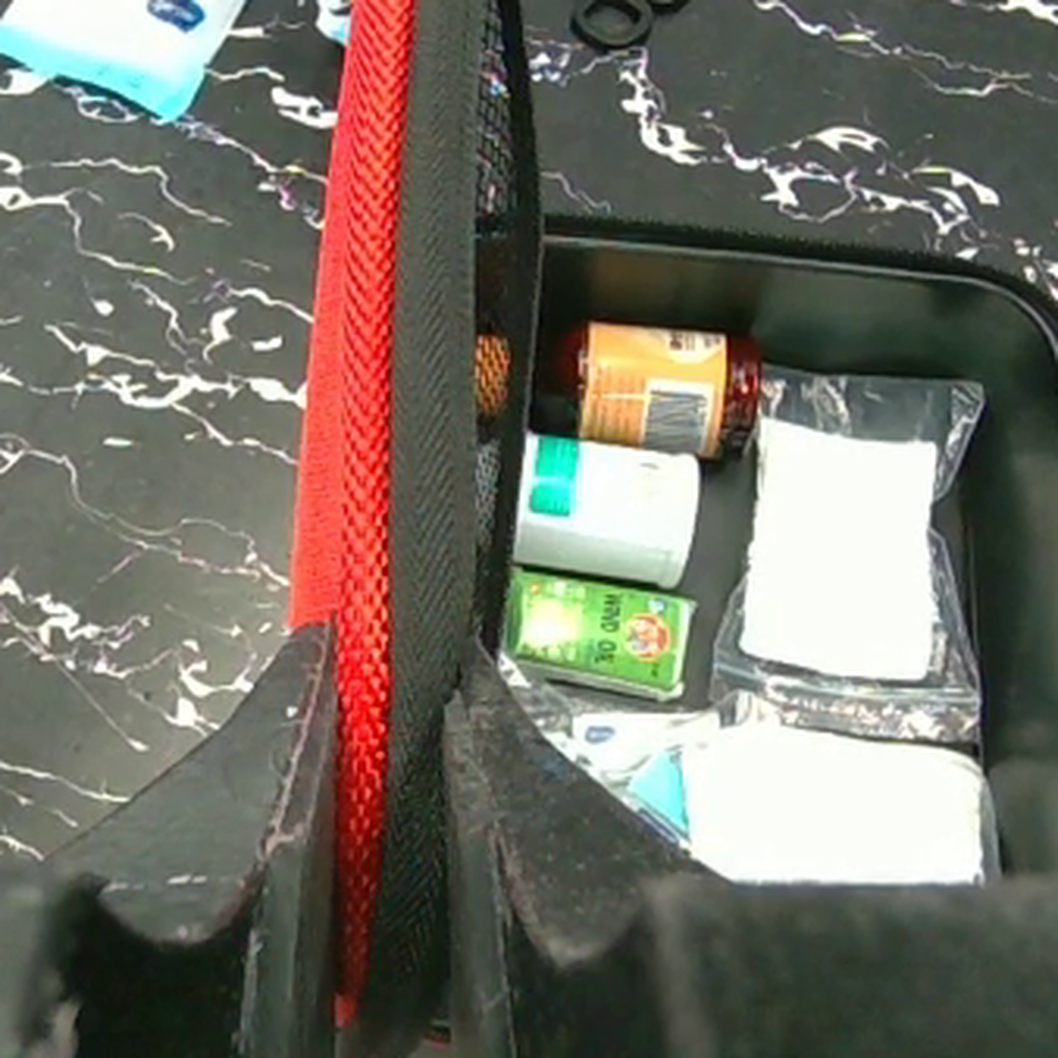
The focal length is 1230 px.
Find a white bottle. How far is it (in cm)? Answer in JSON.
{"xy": [608, 514], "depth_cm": 40.2}
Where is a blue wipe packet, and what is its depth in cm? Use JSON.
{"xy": [129, 7], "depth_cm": 52.7}
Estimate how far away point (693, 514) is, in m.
0.400
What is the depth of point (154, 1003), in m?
0.045
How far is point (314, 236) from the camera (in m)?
0.499
